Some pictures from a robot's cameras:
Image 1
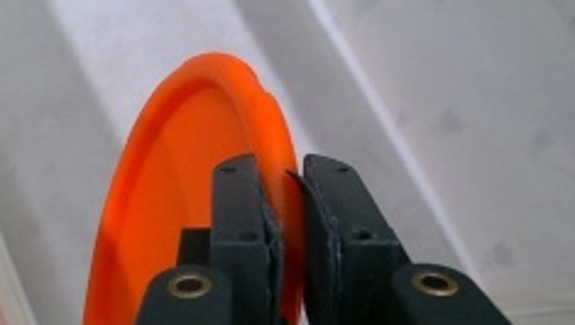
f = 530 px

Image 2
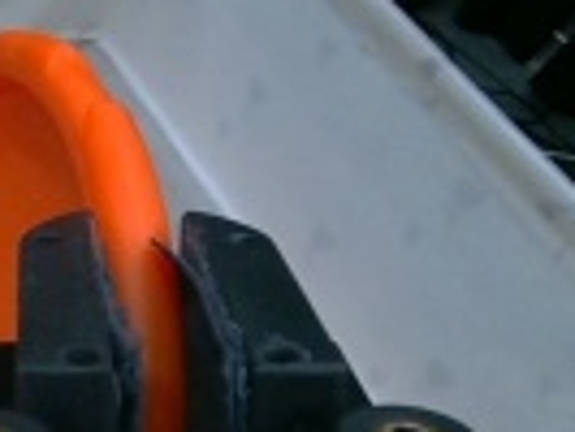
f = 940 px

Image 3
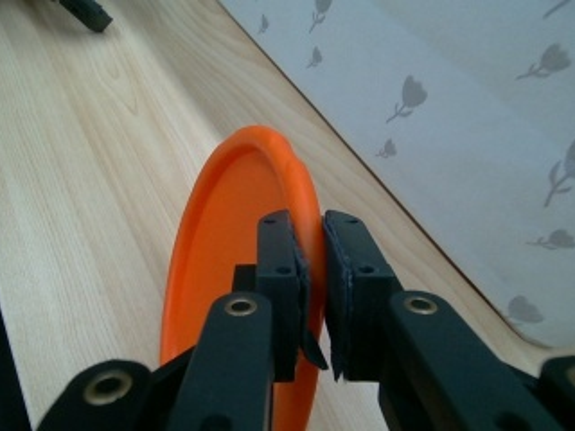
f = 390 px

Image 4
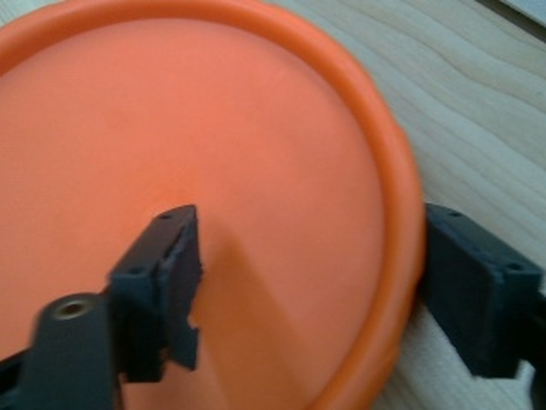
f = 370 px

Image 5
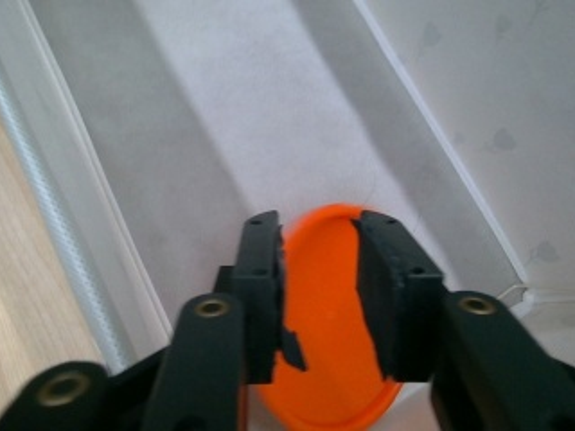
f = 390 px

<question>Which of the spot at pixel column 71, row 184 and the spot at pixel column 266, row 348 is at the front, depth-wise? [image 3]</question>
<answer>the spot at pixel column 266, row 348</answer>
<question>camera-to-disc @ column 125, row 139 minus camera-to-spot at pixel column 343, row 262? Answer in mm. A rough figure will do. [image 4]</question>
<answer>approximately 23 mm</answer>
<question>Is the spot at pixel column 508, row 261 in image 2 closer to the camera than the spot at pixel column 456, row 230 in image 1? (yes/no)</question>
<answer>no</answer>
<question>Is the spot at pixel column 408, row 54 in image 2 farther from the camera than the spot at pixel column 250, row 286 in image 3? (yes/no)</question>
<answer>yes</answer>
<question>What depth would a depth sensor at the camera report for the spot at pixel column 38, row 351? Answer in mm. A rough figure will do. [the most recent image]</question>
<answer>approximately 252 mm</answer>
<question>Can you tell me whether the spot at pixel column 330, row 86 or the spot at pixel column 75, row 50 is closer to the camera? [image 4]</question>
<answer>the spot at pixel column 330, row 86</answer>
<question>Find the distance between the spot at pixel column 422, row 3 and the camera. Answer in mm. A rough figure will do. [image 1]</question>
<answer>approximately 340 mm</answer>
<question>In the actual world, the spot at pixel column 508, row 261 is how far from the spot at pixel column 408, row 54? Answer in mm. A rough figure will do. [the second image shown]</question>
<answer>approximately 116 mm</answer>
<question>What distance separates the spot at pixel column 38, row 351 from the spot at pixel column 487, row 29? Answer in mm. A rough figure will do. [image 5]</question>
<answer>approximately 372 mm</answer>
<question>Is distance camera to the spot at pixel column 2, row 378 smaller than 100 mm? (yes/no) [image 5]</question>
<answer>no</answer>
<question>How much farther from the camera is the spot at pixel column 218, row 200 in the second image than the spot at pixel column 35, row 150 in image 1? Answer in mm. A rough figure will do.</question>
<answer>311 mm</answer>
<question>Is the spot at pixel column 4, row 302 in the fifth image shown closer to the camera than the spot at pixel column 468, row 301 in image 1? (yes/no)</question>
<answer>no</answer>
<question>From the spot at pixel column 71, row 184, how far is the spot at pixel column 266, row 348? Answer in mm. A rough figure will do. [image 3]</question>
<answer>approximately 258 mm</answer>
